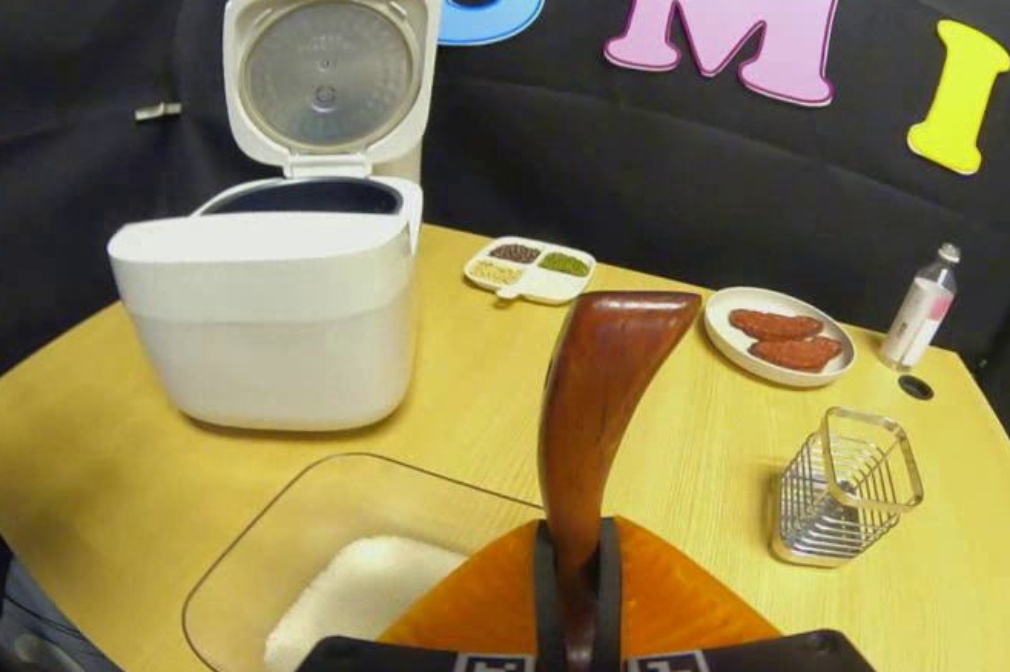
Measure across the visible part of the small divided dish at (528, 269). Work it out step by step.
Actual size ≈ 16.6 cm
Edge pixels: (467, 265), (591, 277)
Apparent size = √((591 - 467)² + (277 - 265)²) = 125 px
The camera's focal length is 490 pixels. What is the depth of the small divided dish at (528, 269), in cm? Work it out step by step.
Depth = focal length × actual size / apparent size = 490 × 16.6 / 125 = 65.1 cm
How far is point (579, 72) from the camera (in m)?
0.684
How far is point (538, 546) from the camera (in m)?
0.115
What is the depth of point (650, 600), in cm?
8.9
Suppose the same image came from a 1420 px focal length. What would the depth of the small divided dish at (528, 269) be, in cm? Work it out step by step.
Depth = focal length × actual size / apparent size = 1420 × 16.6 / 125 = 188.6 cm
